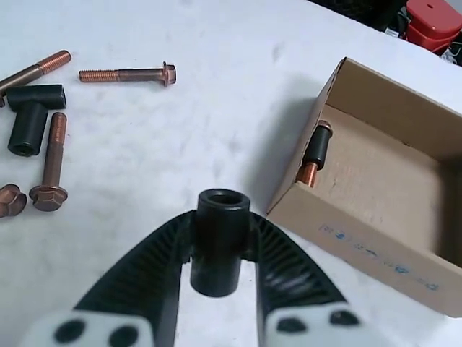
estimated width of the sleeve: 21 millimetres
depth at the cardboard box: 187 millimetres
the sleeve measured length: 41 millimetres
